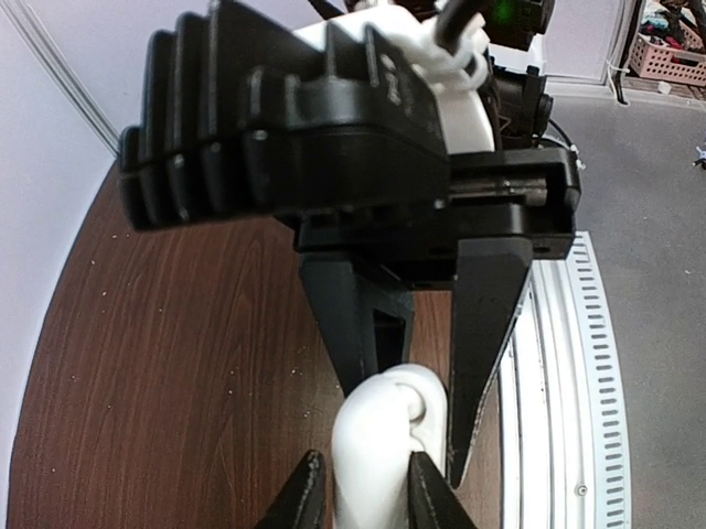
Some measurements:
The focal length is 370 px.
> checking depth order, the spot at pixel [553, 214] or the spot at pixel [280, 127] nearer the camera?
spot at pixel [280, 127]
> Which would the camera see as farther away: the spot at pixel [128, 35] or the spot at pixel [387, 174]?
spot at pixel [128, 35]
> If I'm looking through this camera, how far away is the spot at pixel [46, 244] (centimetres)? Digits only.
51.4
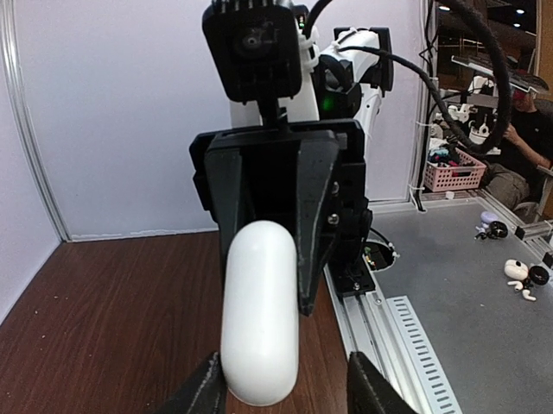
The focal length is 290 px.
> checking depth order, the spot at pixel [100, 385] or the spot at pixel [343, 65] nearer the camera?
spot at pixel [343, 65]
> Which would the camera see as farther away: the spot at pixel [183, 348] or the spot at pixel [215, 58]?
spot at pixel [183, 348]
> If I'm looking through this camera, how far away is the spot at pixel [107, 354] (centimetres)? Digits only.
37.1
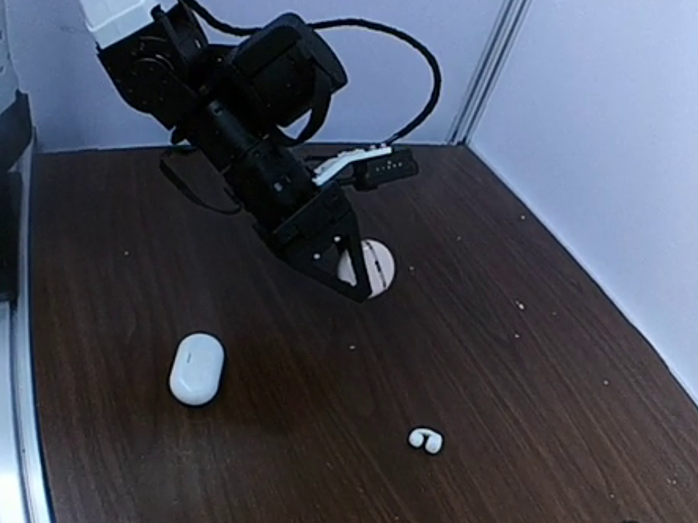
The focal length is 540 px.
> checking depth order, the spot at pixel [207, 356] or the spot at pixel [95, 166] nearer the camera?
spot at pixel [207, 356]
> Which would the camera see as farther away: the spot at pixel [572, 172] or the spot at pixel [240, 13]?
spot at pixel [572, 172]
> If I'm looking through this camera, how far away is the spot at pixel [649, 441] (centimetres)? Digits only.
50.5
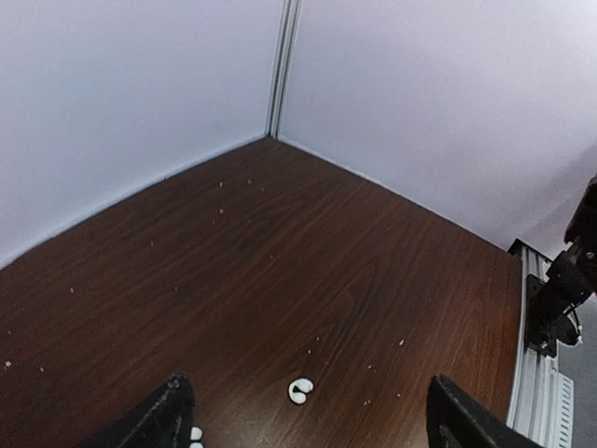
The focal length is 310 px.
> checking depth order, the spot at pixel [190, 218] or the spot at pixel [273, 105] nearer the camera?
spot at pixel [190, 218]
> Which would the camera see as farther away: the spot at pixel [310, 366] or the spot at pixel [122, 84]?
spot at pixel [122, 84]
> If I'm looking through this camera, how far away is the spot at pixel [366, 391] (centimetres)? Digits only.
32.3
